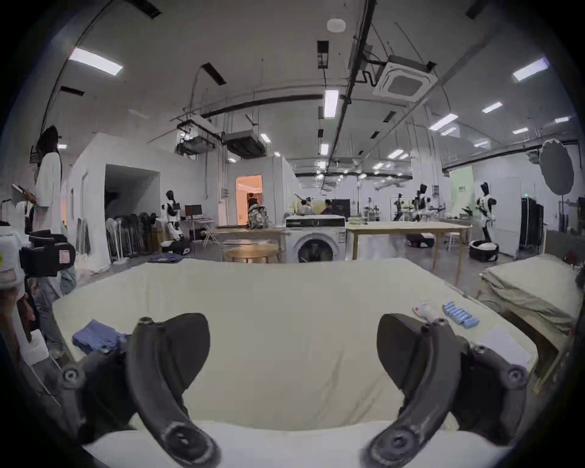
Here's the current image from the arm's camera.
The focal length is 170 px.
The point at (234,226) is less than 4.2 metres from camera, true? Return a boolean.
True
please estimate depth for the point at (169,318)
Roughly 0.50 metres from the viewpoint.
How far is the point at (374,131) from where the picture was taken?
Around 7.49 metres.
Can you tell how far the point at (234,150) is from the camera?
The camera is 5.62 metres from the point at (234,150).
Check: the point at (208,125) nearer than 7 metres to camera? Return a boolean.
True
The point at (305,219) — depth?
Looks like 1.68 metres.
